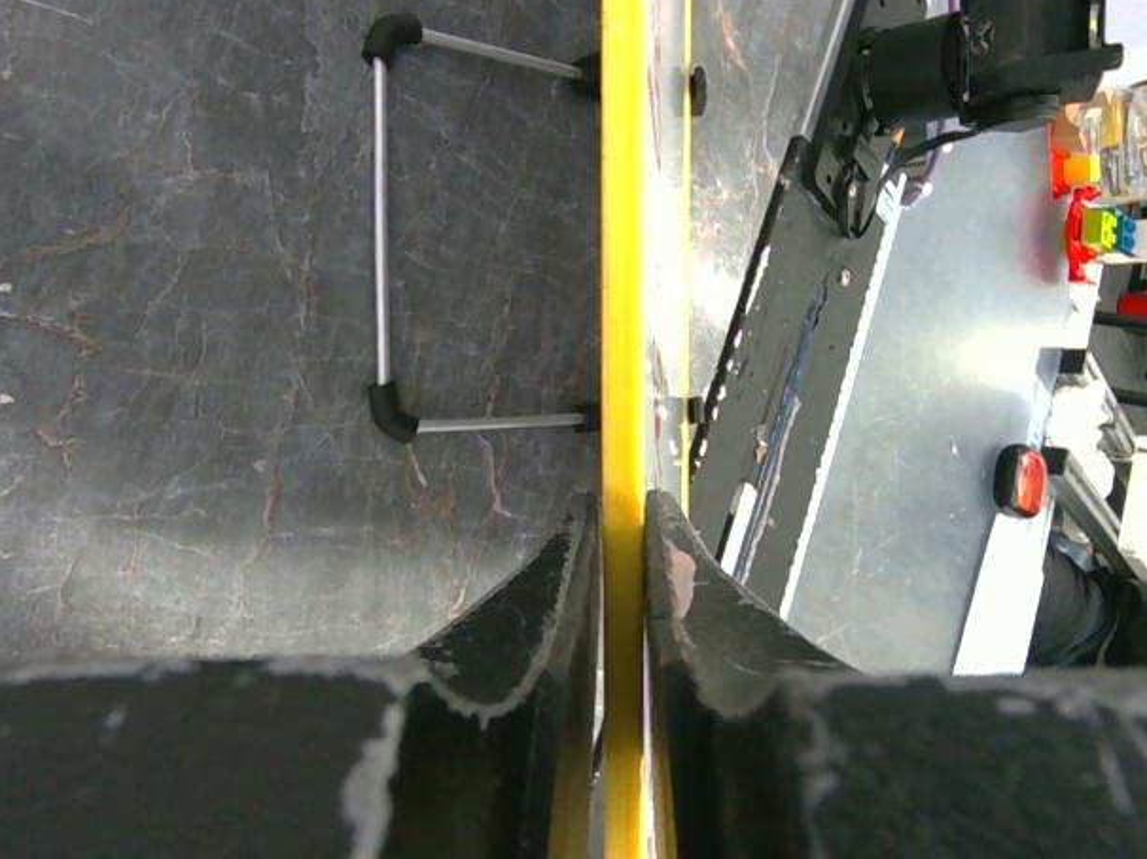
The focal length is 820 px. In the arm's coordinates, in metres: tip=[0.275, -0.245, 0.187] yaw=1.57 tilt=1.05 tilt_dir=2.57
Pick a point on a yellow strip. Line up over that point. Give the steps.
Yellow strip: at (625, 6)
Spot straight below the gripper: (262, 443)
Gap right in the picture ≈ -0.019 m (measured in the arm's xy plane; from this camera angle, the point appears right of the landing spot)
Gap up in the picture ≈ 0.077 m
Picture right, in the arm's axes = (cos(yaw), sin(yaw)) = (cos(1.57), sin(1.57)) = (0.001, 1.000)
Picture up, in the arm's axes = (-sin(yaw), cos(yaw)) = (-1.000, 0.001)
Move = gap right * picture right + gap up * picture up = -0.019 * (0.001, 1.000) + 0.077 * (-1.000, 0.001) = (-0.077, -0.019) m
Goal = tip + move = (0.275, -0.245) + (-0.077, -0.019) = (0.198, -0.264) m
Distance to move = sqrt((-0.077)^2 + (-0.019)^2) = 0.079 m
Lined up already (within 0.02 m)? 0.079 >= 0.02, so no
